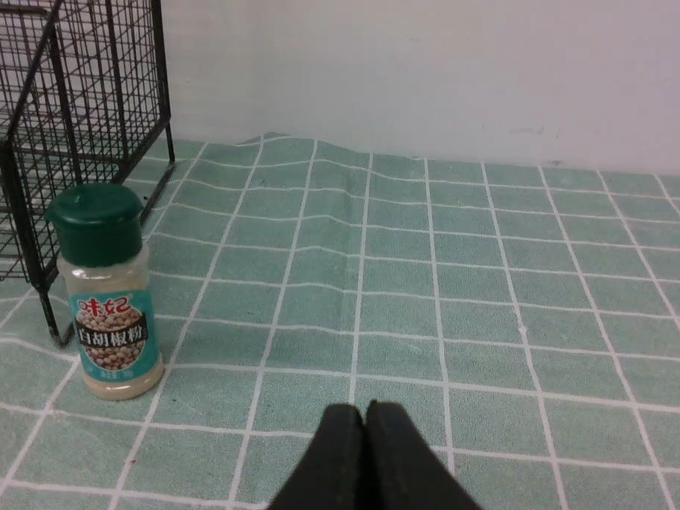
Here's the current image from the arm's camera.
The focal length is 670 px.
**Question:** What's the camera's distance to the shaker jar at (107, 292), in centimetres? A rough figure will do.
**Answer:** That's 30 cm.

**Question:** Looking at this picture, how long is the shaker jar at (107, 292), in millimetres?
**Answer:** Somewhere around 107 mm.

